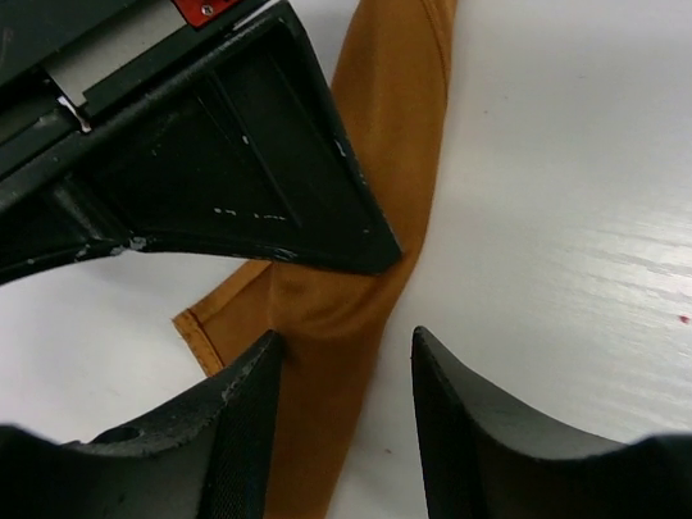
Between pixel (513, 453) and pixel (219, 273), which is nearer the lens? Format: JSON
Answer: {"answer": "pixel (513, 453)"}
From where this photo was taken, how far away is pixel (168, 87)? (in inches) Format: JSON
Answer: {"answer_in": 4.0}
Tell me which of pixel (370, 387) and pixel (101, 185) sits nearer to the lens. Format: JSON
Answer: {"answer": "pixel (101, 185)"}
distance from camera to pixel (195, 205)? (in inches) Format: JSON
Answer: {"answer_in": 4.8}
